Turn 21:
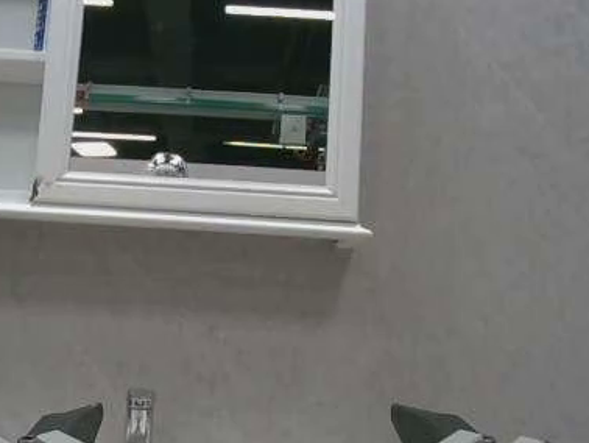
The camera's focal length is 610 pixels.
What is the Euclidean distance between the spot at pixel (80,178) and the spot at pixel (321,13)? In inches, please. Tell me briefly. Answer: Just about 18.1 in.
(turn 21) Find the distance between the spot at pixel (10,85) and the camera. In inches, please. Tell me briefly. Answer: Its depth is about 39.1 in.
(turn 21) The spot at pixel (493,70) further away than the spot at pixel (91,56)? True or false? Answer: true
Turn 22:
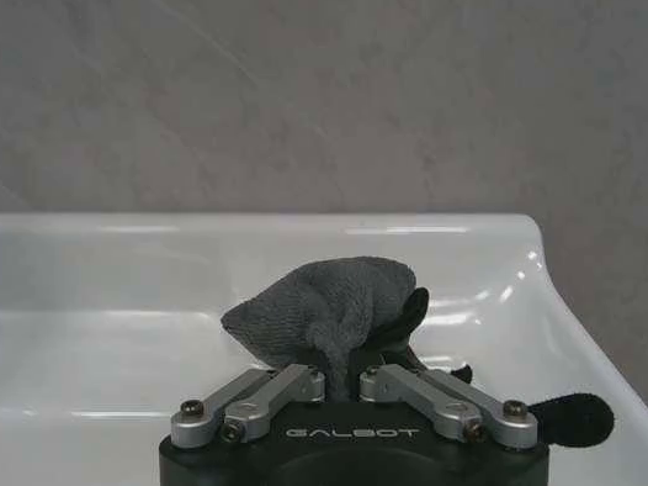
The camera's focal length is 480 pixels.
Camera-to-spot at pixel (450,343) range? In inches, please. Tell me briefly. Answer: Around 12.3 in.
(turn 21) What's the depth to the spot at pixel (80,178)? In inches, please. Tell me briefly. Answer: Roughly 34.4 in.
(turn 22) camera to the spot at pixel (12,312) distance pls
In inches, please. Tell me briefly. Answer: It's 13.2 in away.
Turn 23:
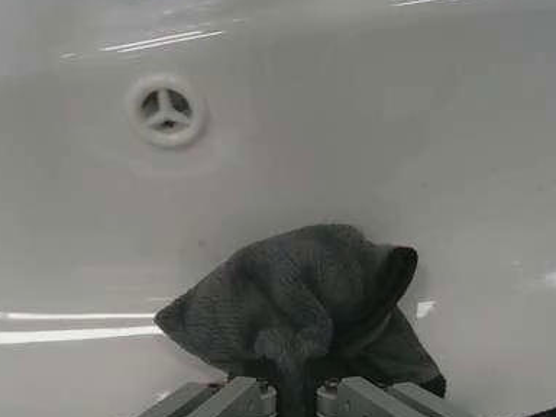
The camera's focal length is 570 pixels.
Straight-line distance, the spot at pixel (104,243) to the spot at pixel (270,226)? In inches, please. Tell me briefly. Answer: Around 3.0 in.
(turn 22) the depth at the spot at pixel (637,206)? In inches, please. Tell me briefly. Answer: Depth: 14.2 in.
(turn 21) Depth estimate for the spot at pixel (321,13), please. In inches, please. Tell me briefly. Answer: It's about 39.2 in away.
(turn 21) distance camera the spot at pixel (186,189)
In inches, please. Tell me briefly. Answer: The depth is 34.8 in.
